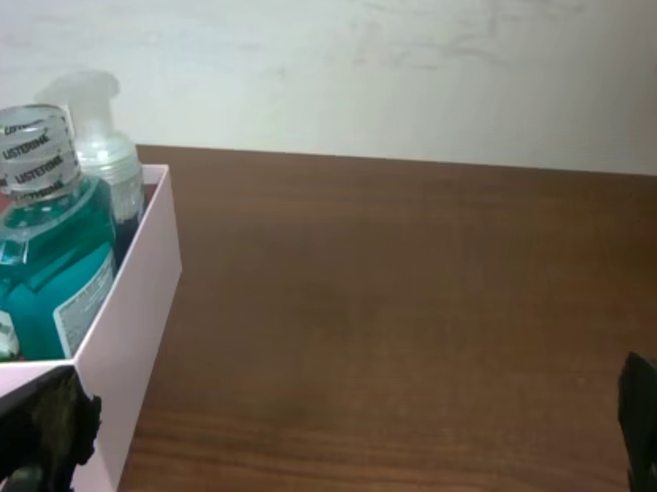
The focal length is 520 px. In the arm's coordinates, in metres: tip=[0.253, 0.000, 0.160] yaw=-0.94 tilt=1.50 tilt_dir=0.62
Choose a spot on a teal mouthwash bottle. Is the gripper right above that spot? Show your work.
Teal mouthwash bottle: pixel (45, 261)
Where the gripper would land: below the picture
Offset right in the picture ≈ -0.121 m
Offset up in the picture ≈ 0.114 m
Picture right, in the arm's axes = (cos(yaw), sin(yaw)) = (cos(-0.94), sin(-0.94)) = (0.590, -0.808)
Picture up, in the arm's axes = (-sin(yaw), cos(yaw)) = (0.808, 0.590)
Move = offset right · picture right + offset up · picture up = -0.121 · (0.590, -0.808) + 0.114 · (0.808, 0.590) = (0.021, 0.165) m
Goal = tip + move = (0.253, 0.000) + (0.021, 0.165) = (0.274, 0.165) m
Distance to move = √(0.021² + 0.165²) = 0.166 m
Lined up (within 0.02 m)? 0.166 ≥ 0.02, so no
